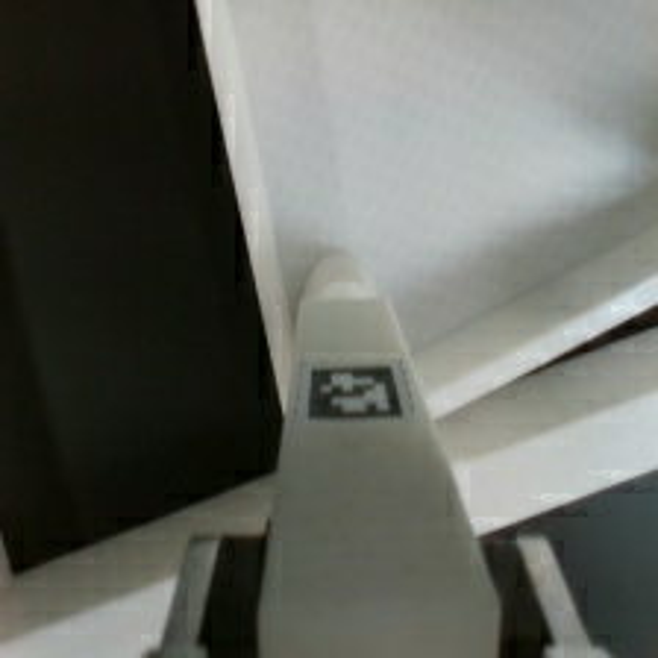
(1) Estimate the camera's range to the point at column 351, row 248. I need it in cm. No need to be exact. Just the number.
Solution: 19
(2) What's the depth to the point at column 165, row 450? I need it in cm. No need to be exact. Just the number.
Solution: 21
(3) distance the point at column 165, row 450 and the point at column 571, row 336
I need it in cm. No need to be exact. Just the number.
Solution: 17
